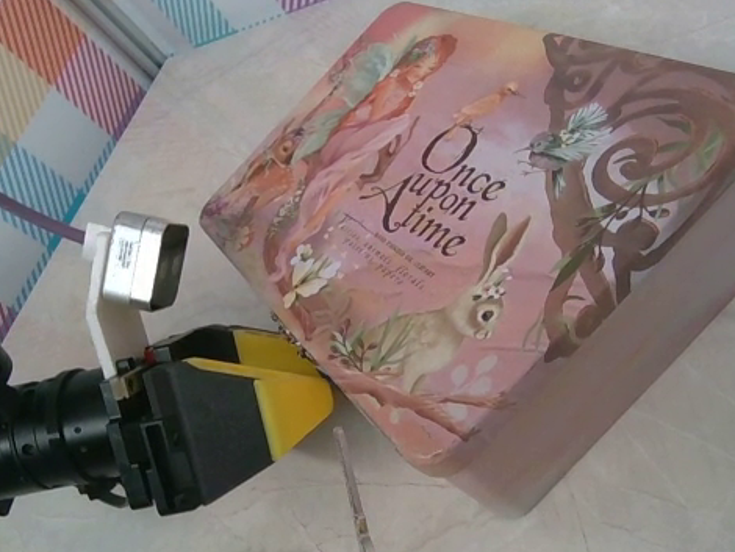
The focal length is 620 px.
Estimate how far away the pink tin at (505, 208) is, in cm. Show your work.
Real span ≈ 17.7 cm
Opposite edges: (340, 384), (650, 56)
Span in the image = √((650 - 340)² + (384 - 56)²) = 451 px
Distance = focal length · real span / span in the image = 620 · 17.7 / 451 = 24.3 cm
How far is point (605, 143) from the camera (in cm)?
23.0
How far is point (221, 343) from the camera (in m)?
0.344
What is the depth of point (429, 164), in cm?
27.9
